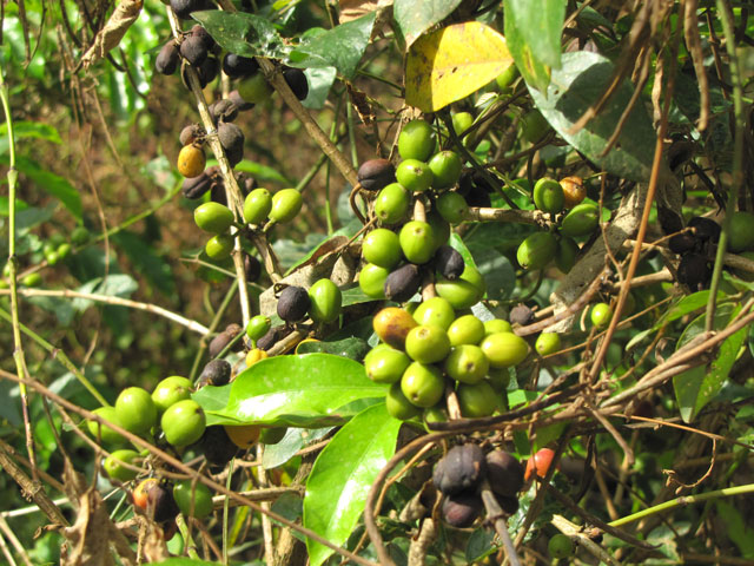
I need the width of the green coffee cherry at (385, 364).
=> 0.011 meters
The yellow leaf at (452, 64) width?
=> 0.023 meters
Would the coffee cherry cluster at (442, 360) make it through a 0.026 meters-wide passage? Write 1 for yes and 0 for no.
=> 0
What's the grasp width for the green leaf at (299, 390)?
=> 0.023 meters
